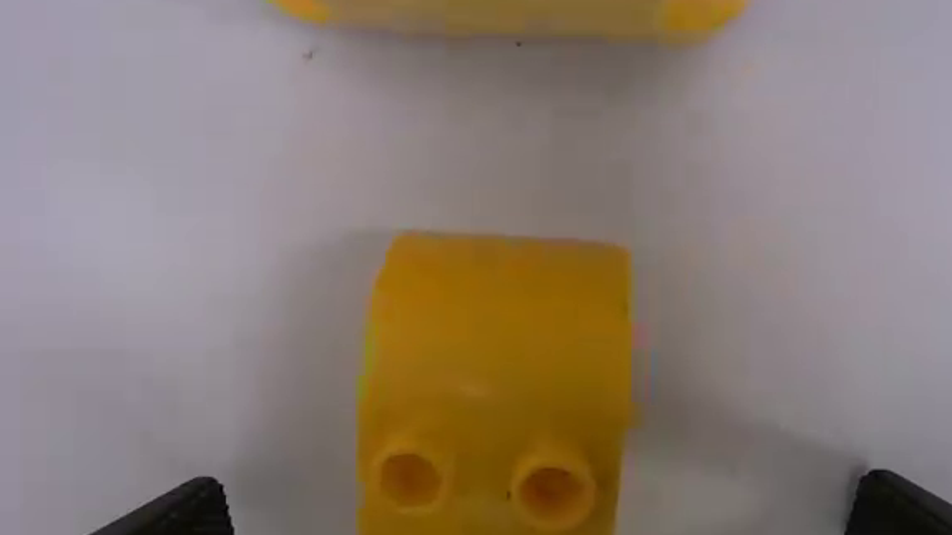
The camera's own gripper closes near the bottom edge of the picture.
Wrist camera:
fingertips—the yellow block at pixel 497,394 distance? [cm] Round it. roughly 3 cm
